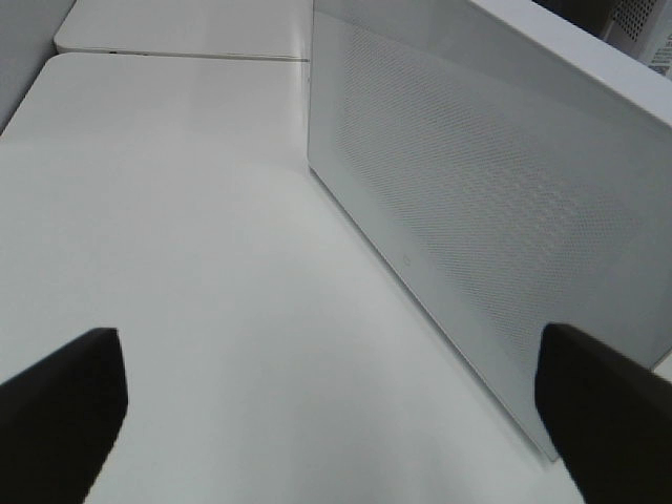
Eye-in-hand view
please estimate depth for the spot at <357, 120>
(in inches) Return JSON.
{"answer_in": 16.1}
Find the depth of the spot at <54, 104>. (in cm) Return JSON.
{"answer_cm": 59.7}
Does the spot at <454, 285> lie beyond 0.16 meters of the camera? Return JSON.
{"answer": true}
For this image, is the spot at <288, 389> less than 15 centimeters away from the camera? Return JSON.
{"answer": false}
